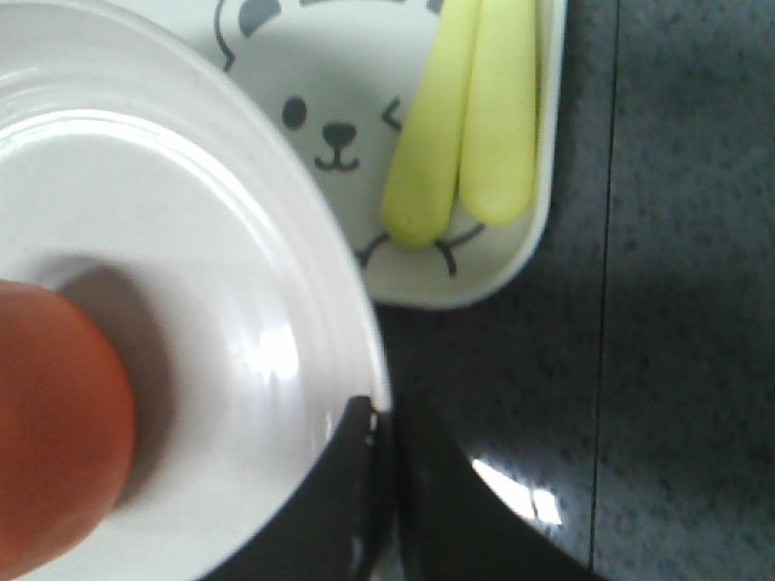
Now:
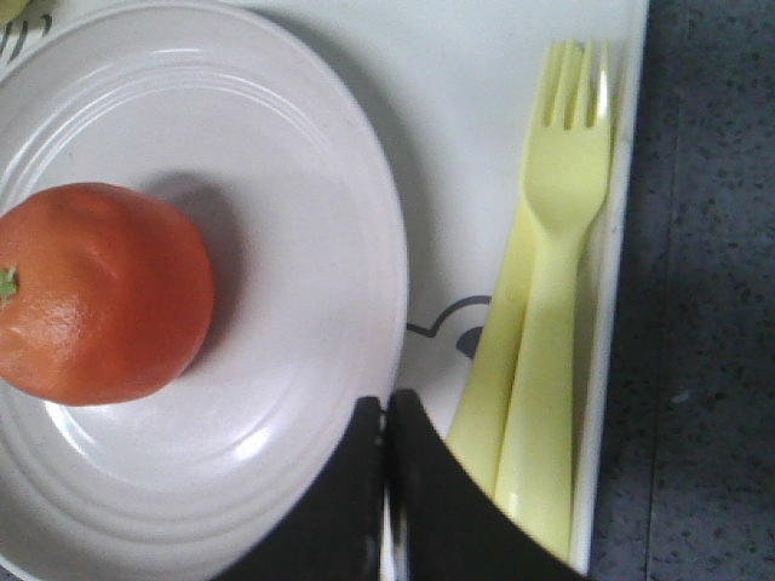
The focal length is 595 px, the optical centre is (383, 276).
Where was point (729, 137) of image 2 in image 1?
out of view
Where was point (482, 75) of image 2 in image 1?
out of view
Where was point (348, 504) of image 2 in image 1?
on the gripper
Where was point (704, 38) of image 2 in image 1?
out of view
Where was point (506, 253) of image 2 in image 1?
out of view
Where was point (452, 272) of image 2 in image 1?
out of view
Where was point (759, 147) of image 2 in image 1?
out of view
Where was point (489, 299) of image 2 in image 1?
out of view
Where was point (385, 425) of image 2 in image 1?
on the gripper
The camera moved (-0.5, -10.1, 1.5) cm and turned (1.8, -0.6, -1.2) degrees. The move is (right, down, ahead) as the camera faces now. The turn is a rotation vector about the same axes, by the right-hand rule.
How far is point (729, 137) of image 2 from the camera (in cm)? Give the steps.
Same point in image 1: out of view, so can't triangulate
Depth ≈ 17.4 cm
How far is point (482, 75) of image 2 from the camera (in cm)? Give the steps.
Same point in image 1: out of view, so can't triangulate
Depth ≈ 19.3 cm
